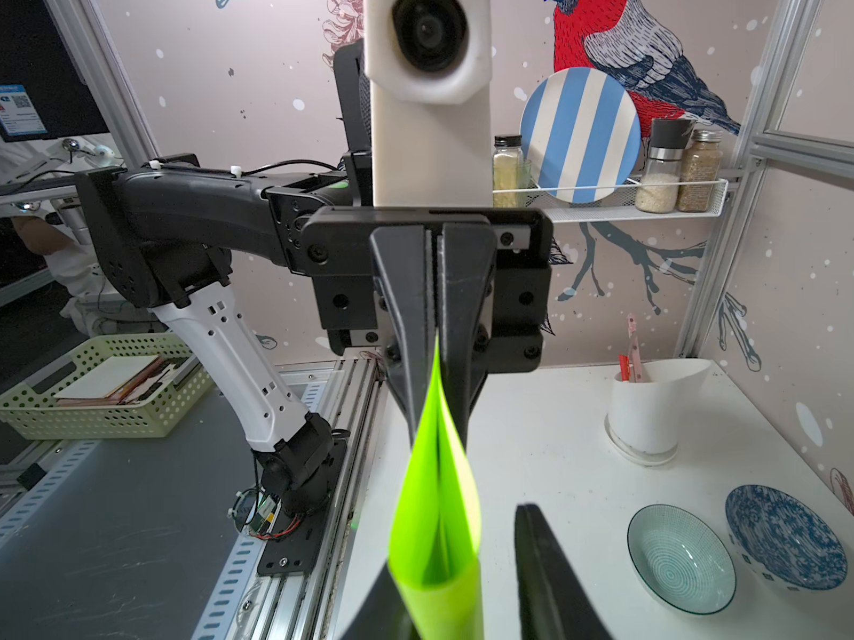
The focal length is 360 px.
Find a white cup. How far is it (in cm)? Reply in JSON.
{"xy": [648, 405], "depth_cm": 51.9}
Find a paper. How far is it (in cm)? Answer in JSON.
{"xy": [437, 521], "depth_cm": 6.7}
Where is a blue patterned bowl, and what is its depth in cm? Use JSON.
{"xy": [787, 545], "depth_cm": 46.1}
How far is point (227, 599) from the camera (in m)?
0.442
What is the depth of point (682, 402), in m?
0.512
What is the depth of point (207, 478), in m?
0.580
